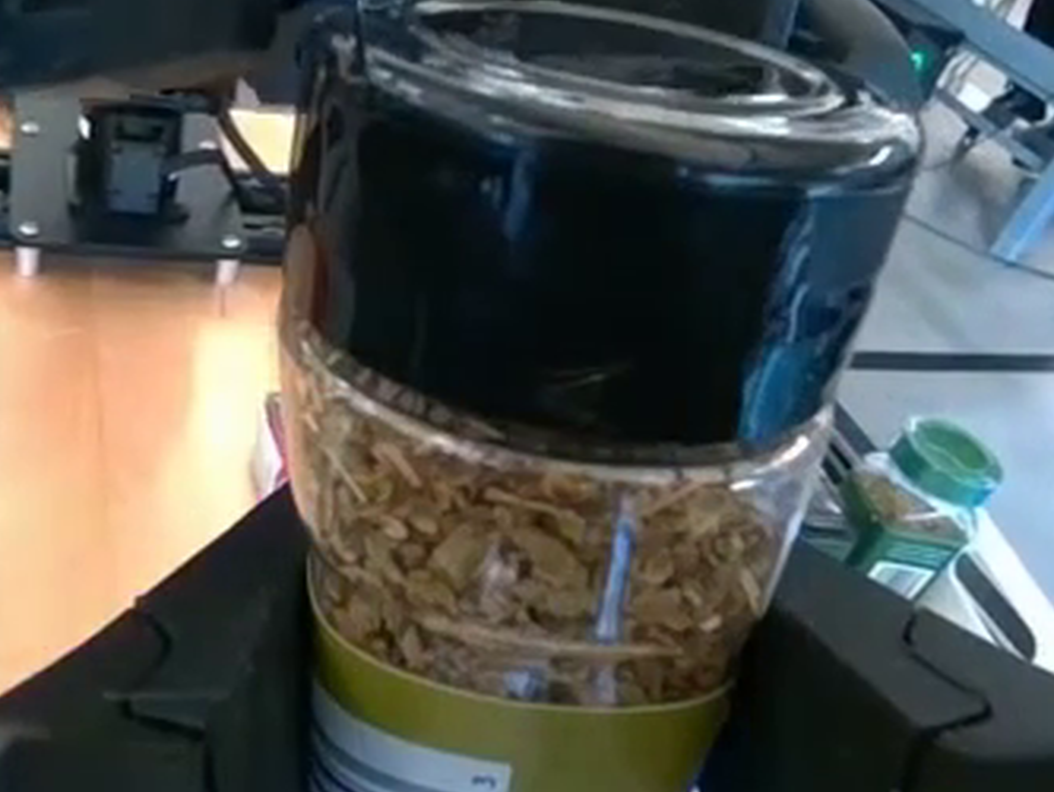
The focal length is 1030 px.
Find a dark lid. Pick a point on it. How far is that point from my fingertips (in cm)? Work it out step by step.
Where the fingertips would meet: pixel (503, 523), depth ≈ 10.9 cm
Dark lid: pixel (602, 191), depth ≈ 5.9 cm
Ahead = object depth - fingertip depth = 5.9 - 10.9 = -5.0 cm
Right of the fingertips ≈ 0.1 cm
Down from the fingertips ≈ -2.7 cm
Straight-line distance = √(ahead² + right² + down²) = √((-5.0)² + 0.1² + (-2.7)²) = 5.7 cm
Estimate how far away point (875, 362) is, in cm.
245.4
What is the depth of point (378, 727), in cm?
7.9
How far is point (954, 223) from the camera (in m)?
3.288
